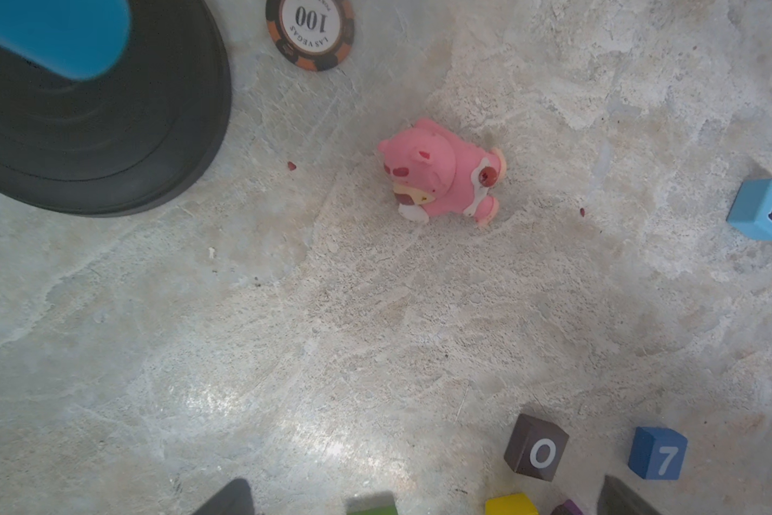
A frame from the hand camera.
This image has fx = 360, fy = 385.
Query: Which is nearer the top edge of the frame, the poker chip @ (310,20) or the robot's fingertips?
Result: The poker chip @ (310,20)
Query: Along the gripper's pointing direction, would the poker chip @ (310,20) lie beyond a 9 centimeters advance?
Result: Yes
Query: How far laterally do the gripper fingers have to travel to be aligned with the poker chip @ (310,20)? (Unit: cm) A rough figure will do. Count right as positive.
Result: -5
